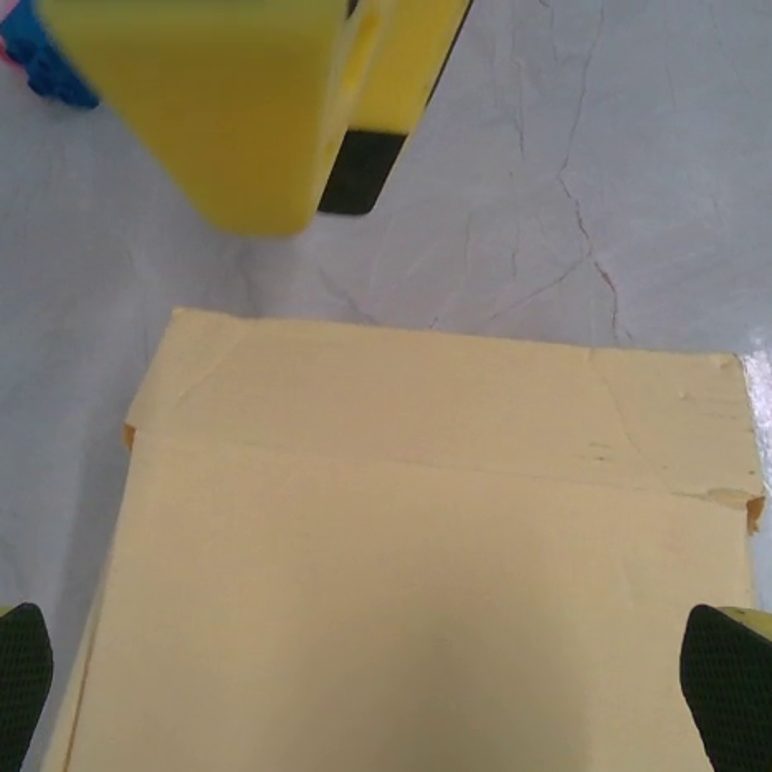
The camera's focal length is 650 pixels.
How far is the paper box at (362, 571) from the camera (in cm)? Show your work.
Physical span ≈ 13.7 cm
Edge pixels: (112, 550), (746, 604)
Span in the image = √((746 − 112)² + (604 − 550)²) = 636 px
Depth = focal length × physical span / span in the image = 650 × 13.7 / 636 = 14.0 cm
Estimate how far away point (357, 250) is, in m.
0.238
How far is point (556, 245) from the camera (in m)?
0.231
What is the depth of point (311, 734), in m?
0.133
